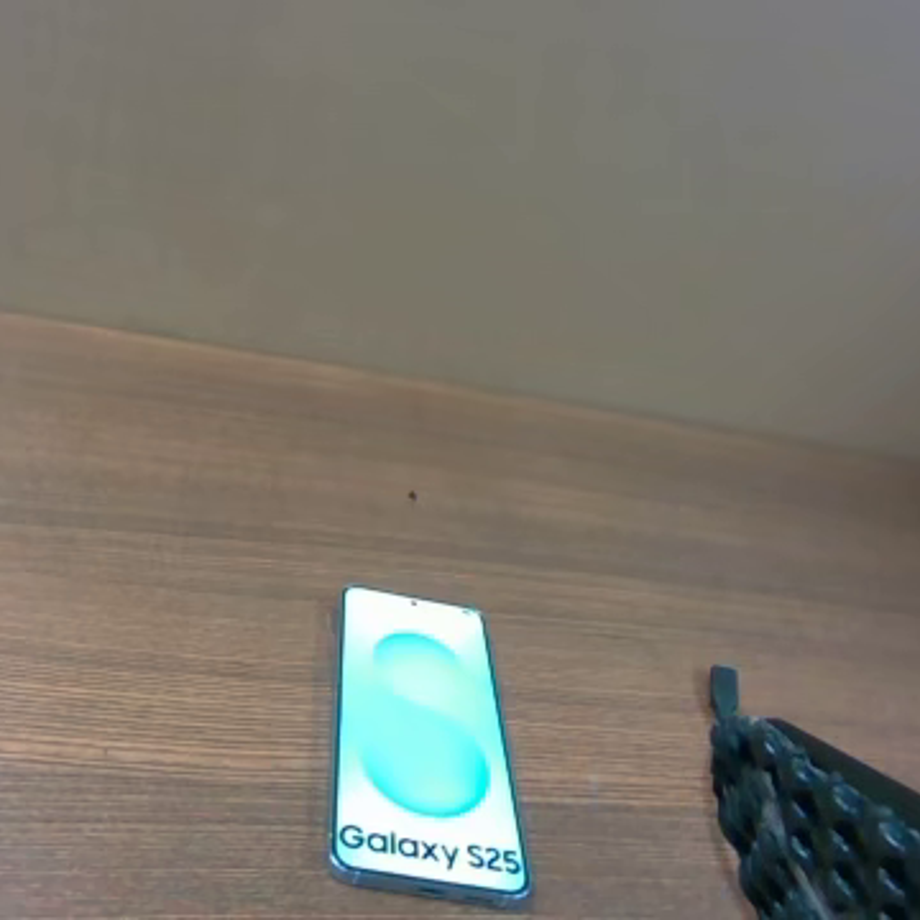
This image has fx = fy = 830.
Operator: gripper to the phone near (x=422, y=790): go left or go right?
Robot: right
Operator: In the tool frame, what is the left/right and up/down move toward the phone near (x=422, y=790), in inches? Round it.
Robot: right: 1; down: 7
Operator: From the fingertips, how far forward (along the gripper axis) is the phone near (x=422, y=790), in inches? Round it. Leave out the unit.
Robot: 6
